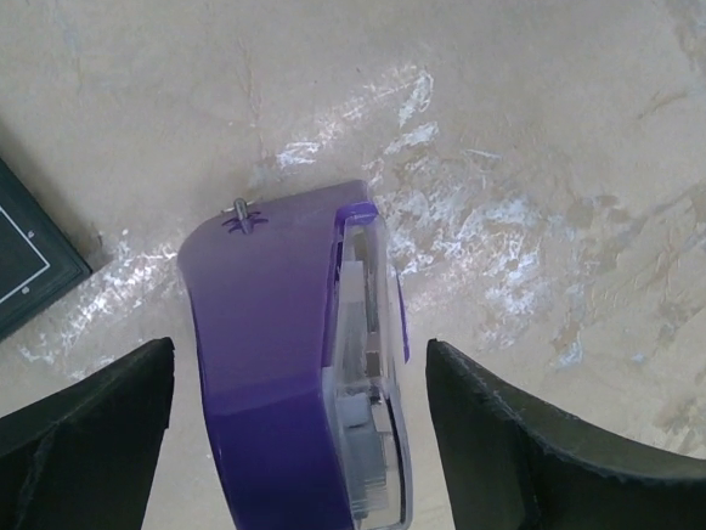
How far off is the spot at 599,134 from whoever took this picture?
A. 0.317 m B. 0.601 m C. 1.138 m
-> A
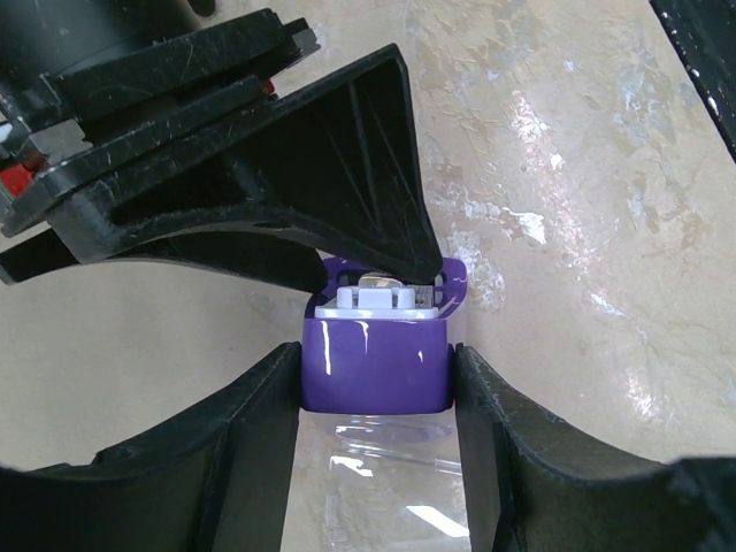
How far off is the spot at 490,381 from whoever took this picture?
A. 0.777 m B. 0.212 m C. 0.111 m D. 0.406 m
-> C
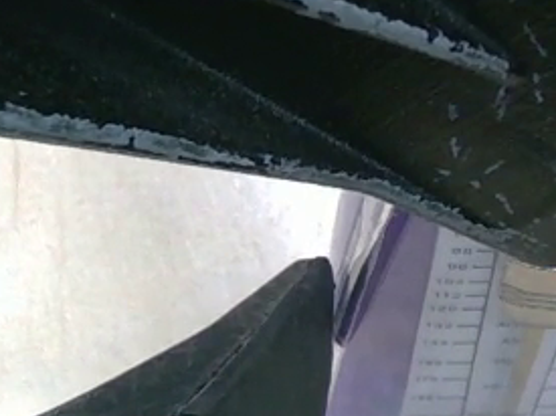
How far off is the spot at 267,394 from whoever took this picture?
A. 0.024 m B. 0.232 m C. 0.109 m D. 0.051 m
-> C
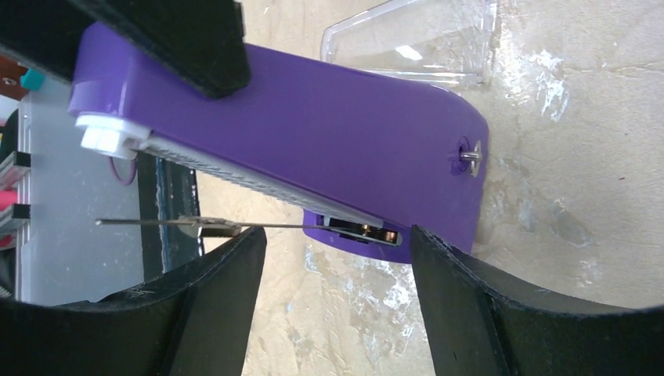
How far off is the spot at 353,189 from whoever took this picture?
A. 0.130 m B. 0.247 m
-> A
